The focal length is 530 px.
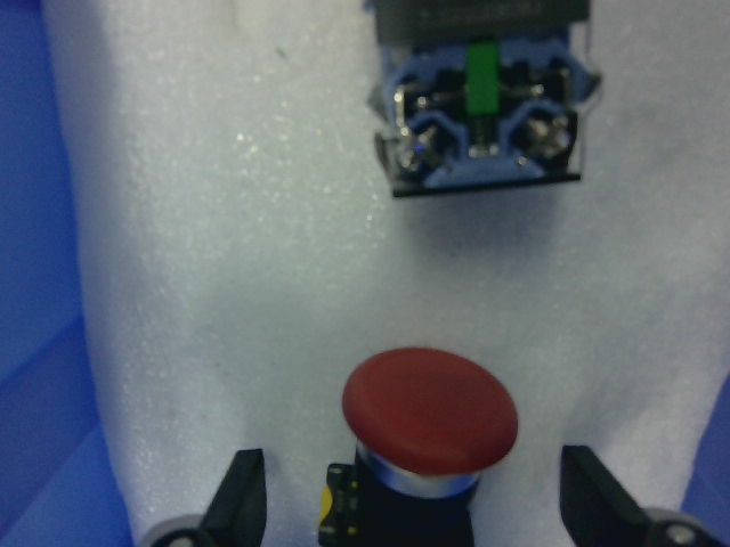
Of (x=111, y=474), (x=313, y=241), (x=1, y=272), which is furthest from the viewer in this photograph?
(x=111, y=474)

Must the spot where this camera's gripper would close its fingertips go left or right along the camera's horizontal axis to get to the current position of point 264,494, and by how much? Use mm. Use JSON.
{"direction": "left", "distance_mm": 42}

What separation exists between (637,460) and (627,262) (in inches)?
2.45

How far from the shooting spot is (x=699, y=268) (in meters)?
0.132

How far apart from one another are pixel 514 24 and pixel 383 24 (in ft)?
0.072

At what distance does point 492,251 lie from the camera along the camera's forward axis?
13.1 cm

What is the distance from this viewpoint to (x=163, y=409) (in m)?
0.147

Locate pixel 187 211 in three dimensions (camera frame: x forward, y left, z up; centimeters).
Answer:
(12.8, 4.4, 1.6)

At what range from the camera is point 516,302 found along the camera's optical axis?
0.444ft

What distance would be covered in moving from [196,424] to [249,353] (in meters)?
0.028

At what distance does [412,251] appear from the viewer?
131 mm

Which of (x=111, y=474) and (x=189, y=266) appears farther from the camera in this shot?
(x=111, y=474)

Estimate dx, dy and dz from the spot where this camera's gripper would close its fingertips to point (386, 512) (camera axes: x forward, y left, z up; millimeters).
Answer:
(-30, 8, -1)

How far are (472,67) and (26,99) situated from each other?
0.300 ft

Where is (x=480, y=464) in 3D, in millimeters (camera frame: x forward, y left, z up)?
(120, -25, -43)

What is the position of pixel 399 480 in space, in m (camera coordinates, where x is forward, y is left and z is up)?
(0.124, -0.007, -0.048)

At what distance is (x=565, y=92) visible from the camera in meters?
0.095

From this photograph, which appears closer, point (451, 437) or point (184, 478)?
point (451, 437)

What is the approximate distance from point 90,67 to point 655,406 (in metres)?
0.166

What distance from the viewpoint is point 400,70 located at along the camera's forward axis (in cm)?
9.5

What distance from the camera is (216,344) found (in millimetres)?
140

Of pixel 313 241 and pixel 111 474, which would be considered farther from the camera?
pixel 111 474

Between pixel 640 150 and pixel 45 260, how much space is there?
0.139m

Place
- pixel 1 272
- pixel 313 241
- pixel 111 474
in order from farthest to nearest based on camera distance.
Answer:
pixel 111 474 → pixel 313 241 → pixel 1 272

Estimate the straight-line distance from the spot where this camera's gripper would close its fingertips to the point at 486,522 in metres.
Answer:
0.030

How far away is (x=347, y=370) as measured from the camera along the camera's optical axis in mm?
143
